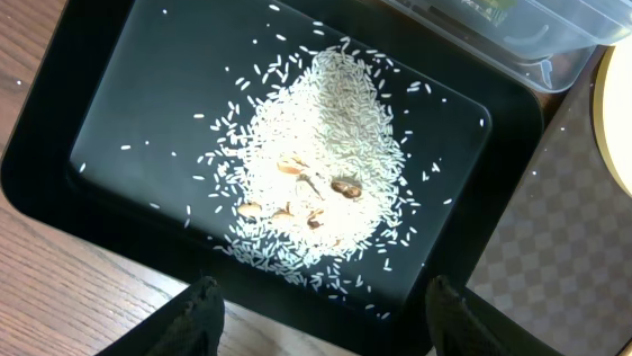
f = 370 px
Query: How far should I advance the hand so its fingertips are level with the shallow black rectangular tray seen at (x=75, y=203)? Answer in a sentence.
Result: The along-axis distance from the fingertips to the shallow black rectangular tray seen at (x=75, y=203) works out to 12.6 centimeters.
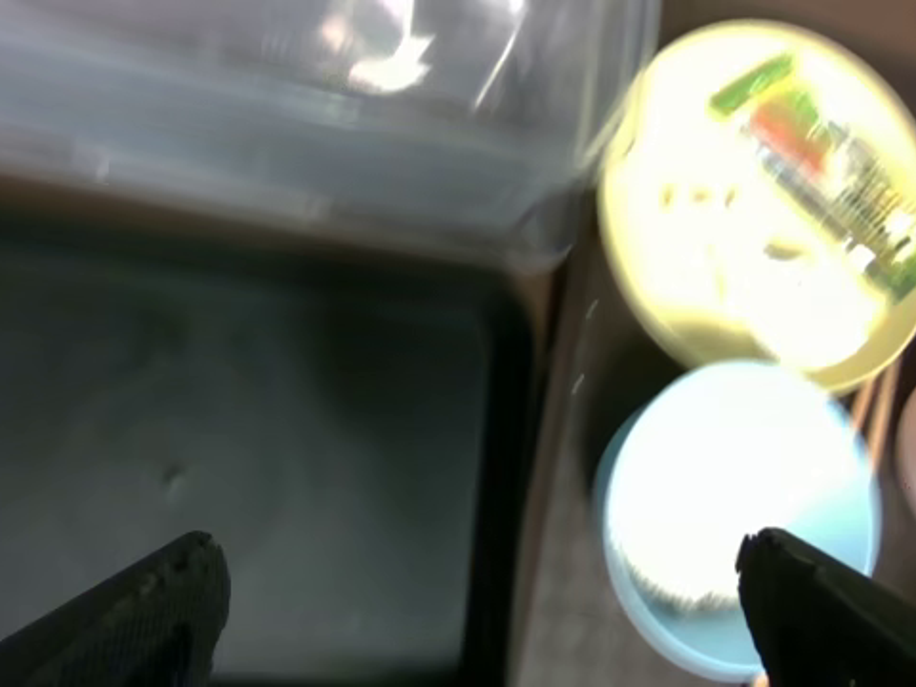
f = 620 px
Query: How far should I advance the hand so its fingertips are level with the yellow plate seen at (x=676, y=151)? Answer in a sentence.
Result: The along-axis distance from the fingertips to the yellow plate seen at (x=676, y=151) works out to 25.0 centimeters.
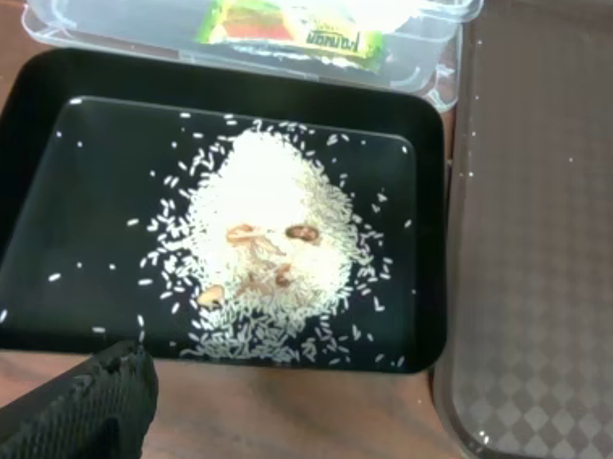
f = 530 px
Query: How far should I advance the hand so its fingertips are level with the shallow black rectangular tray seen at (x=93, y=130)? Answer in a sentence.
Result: The along-axis distance from the fingertips to the shallow black rectangular tray seen at (x=93, y=130) works out to 26.2 centimeters.
